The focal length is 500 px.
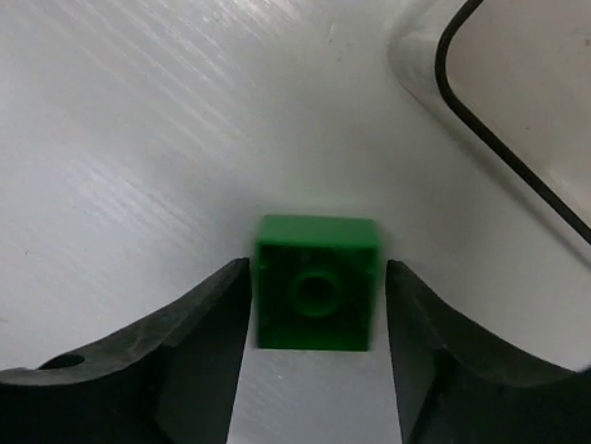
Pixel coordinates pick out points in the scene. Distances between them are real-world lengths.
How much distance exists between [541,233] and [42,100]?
14.6 cm

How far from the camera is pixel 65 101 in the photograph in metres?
0.14

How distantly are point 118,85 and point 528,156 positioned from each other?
0.377 feet

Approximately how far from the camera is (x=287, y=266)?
0.13 metres

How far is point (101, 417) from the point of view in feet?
0.20

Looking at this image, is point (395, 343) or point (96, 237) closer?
point (395, 343)

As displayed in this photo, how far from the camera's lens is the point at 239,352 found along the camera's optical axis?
5.36 inches

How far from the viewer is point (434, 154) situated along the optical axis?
139mm

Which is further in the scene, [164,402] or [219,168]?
[219,168]

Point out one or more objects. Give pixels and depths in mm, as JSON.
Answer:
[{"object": "single green brick", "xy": [317, 303], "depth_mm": 130}, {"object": "table", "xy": [108, 97], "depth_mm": 137}]

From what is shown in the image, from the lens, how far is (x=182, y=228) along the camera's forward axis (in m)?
0.15

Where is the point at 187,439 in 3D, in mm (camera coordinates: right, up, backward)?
(-19, -39, -92)

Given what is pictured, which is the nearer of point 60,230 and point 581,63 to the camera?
point 581,63

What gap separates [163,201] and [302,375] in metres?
0.07

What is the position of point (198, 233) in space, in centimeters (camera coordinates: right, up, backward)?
(-2.8, -0.3, -15.0)

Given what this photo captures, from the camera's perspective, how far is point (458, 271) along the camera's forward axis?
0.15 m

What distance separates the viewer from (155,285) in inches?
6.13

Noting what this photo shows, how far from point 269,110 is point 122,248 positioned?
60 mm
